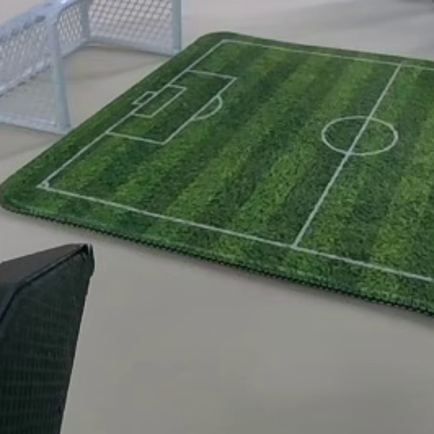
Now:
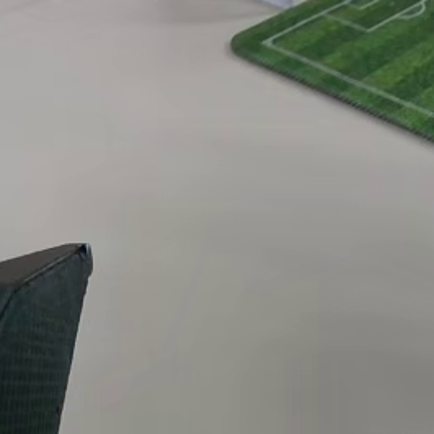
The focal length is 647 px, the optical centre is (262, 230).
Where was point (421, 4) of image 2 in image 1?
[217, 98]
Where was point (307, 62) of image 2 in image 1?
[96, 202]
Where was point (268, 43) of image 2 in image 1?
[44, 185]
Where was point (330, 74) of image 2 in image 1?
[126, 211]
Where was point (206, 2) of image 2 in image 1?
out of view
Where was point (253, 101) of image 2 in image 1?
hidden
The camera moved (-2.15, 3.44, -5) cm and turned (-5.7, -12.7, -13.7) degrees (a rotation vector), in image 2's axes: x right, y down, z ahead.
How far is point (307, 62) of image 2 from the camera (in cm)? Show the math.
Match in image 1: (96, 202)
Lens distortion: small
Corrected for the turn = (96, 202) rotated by (5.7, 12.7, 13.7) degrees = (259, 118)
Shift in y = 118 - 62 = 56 px
Pixels from centre = 118 - 230 = -112 px
Depth = (focal length * move down - pixels from centre * move ahead) / shift = (647 * 3.44 - (-112) * (-5)) / 56 = (2225.68 - 560) / 56 = 1665.68 / 56 = 29.7 cm
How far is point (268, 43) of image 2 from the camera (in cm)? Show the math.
Match in image 1: (44, 185)
Lens distortion: small
Corrected for the turn = (44, 185) rotated by (5.7, 12.7, 13.7) degrees = (215, 91)
Shift in x = 215 - 268 = -53 px
Pixels from centre = 215 - 262 = -47 px
Depth = (focal length * move right - pixels from centre * move ahead) / shift = (647 * (-2.15) - (-47) * (-5)) / (-53) = (-1391.05 - 235) / (-53) = -1626.05 / (-53) = 30.7 cm
